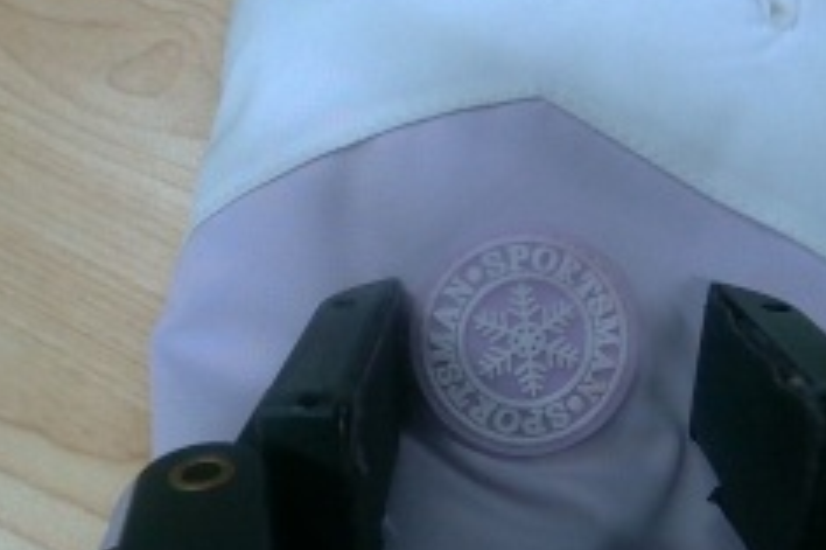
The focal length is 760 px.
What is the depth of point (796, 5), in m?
0.108
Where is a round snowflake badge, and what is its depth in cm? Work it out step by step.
Position in the image: (530, 345)
Opposite edges: (523, 239), (523, 453)
Span in pixels = 453 - 239 = 214 px
Real span: about 2.7 cm
Depth = focal length * real span / span in pixels = 760 * 2.7 / 214 = 9.6 cm
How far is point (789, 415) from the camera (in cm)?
7.4
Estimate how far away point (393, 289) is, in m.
0.096
